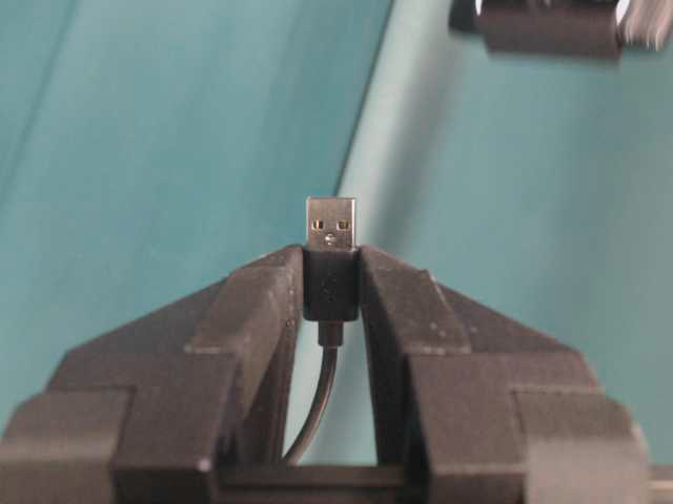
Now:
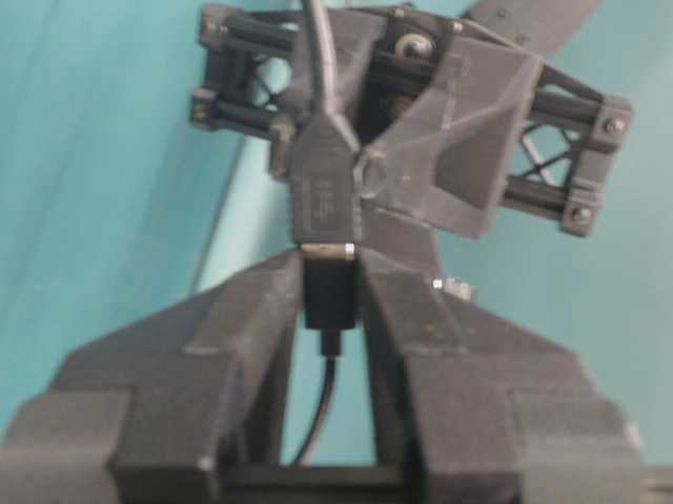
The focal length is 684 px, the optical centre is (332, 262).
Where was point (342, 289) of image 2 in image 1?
moved
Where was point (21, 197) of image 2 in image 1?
[139, 130]
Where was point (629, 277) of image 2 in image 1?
out of view
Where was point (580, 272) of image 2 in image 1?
out of view
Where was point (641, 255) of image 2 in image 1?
out of view
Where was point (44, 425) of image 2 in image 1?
on the gripper
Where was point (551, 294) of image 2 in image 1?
out of view
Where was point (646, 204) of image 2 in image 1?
out of view
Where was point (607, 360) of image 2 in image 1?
out of view
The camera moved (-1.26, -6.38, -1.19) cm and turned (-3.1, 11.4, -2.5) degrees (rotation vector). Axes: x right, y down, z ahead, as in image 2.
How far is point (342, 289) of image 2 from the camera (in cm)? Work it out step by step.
Same point in image 1: it moved, so can't triangulate
Depth ≈ 15.7 cm
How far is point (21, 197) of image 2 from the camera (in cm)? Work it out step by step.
Same point in image 1: (139, 130)
Lens distortion: small
Corrected for the turn = (139, 130) rotated by (3.1, -11.4, 2.5) degrees = (-15, 66)
Disparity in y = 66 − 197 = -131 px
Pixels from centre = 66 − 262 = -196 px
Depth = (focal length × move down − pixels from centre × move ahead) / disparity = (684 × (-6.38) − (-196) × (-1.19)) / (-131) = (-4363.92 − 233.24) / (-131) = -4597.16 / (-131) = 35.1 cm
